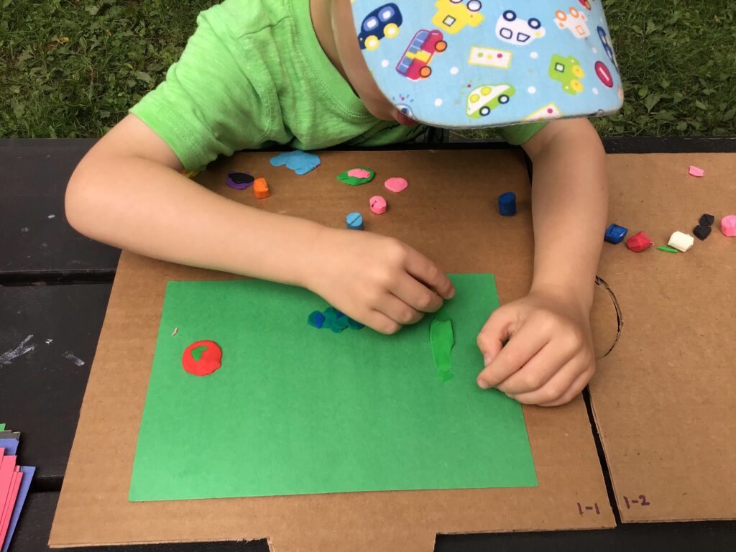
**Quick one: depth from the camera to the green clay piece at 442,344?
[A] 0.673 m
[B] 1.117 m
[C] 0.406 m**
[A] 0.673 m

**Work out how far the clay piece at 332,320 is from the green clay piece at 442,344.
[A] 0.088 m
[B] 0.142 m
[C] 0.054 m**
[A] 0.088 m

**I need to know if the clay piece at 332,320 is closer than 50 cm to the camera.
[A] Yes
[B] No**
[B] No

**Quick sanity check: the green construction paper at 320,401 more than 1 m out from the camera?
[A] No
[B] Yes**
[A] No

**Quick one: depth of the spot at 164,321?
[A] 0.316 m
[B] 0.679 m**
[B] 0.679 m

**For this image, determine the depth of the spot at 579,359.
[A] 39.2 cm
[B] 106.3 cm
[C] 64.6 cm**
[C] 64.6 cm

